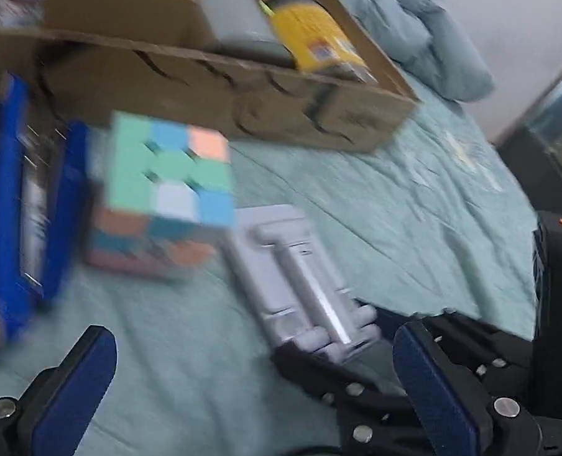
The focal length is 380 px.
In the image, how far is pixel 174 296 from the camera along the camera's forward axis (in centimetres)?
19.4

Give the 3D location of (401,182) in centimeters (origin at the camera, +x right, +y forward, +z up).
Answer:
(12.3, 37.4, 4.5)

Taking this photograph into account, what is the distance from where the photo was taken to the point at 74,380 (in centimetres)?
7.9

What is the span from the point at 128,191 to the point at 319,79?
166 millimetres

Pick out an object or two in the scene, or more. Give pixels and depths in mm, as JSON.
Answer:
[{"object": "smooth grey cylinder", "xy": [225, 4], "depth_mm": 235}]

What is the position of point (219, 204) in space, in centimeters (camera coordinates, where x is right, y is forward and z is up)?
(-2.8, 17.4, 1.1)

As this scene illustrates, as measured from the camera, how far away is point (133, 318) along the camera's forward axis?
17.6 cm

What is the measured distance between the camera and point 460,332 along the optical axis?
0.653 feet

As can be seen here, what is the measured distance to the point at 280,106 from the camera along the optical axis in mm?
269

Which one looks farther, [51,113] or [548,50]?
[548,50]

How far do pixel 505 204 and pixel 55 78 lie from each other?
0.599 meters

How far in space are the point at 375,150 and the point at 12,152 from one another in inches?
12.63

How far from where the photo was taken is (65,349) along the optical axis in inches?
5.87

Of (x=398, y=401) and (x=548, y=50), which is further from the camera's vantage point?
(x=548, y=50)

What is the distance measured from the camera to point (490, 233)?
1.416 ft

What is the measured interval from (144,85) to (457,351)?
0.236 metres

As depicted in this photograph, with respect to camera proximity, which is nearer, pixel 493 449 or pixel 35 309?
pixel 493 449

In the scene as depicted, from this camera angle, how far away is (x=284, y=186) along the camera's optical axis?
0.289 metres
